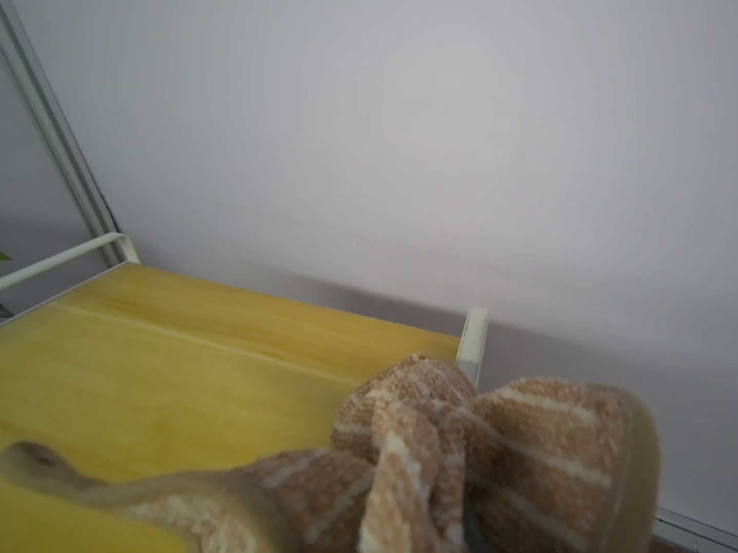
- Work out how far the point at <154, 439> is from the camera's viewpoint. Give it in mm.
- Estimated at 160 mm.
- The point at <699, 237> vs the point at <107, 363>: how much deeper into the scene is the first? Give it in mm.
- Around 63 mm, I think.
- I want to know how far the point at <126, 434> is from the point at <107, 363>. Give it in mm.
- My estimate is 54 mm.
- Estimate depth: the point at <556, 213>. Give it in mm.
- The camera is 310 mm from the point at <556, 213>.
